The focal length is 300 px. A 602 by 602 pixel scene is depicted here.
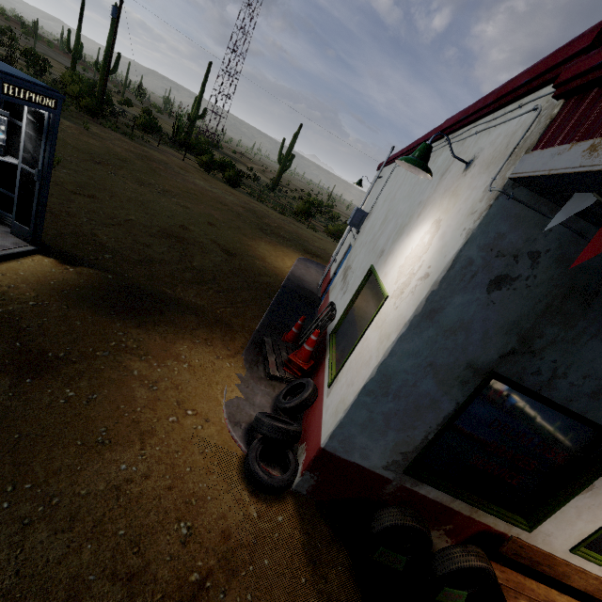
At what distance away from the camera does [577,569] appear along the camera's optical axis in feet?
11.6

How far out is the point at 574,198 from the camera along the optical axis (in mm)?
2133

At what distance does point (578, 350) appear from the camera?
9.18ft

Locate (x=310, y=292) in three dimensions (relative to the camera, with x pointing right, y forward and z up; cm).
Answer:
(35, 1069, 32)

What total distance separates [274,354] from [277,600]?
364 cm

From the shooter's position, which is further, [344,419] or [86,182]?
[86,182]

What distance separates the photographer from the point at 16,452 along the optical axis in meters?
2.81

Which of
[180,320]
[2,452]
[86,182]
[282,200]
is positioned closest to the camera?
[2,452]

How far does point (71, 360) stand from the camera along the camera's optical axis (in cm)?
392

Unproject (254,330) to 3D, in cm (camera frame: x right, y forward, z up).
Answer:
(-104, 674, -66)

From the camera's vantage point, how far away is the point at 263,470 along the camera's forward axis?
3582mm

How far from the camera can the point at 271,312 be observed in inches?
307

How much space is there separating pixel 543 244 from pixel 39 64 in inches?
2096

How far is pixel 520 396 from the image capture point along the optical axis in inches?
121

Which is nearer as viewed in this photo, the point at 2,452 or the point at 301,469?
the point at 2,452

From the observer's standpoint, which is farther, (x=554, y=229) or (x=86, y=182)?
(x=86, y=182)

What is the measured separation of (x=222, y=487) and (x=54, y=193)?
891cm

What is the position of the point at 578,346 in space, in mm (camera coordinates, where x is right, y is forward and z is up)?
(2565, 2787, -422)

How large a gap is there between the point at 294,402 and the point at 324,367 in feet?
3.02

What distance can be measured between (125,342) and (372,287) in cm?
394

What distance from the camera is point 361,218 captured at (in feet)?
28.6

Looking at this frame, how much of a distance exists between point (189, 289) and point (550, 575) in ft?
24.2

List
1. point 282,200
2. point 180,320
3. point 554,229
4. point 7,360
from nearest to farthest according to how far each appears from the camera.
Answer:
point 554,229
point 7,360
point 180,320
point 282,200
